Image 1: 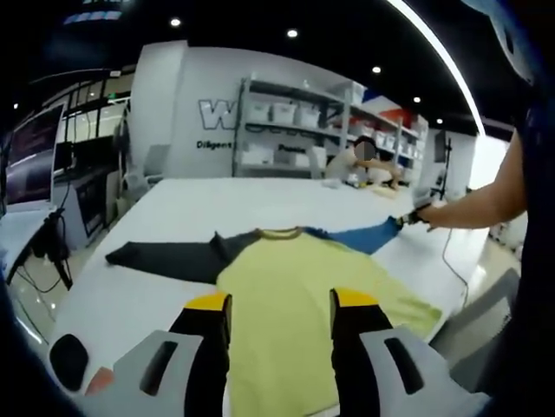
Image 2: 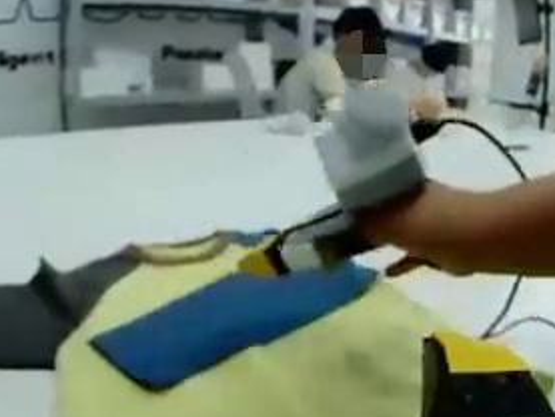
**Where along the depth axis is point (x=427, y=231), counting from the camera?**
0.3 meters.

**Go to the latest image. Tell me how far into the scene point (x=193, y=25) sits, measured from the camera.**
2.8 meters.

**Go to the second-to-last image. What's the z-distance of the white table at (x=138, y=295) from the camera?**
0.2 meters.

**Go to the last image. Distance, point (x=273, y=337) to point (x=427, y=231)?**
0.2 meters.

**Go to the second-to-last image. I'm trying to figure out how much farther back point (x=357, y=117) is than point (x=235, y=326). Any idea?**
2.9 meters.

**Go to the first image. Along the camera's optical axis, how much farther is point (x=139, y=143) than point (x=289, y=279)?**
1.4 meters.

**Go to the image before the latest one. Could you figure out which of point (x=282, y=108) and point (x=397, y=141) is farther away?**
Point (x=397, y=141).

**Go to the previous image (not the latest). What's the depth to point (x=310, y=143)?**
3.0 meters.

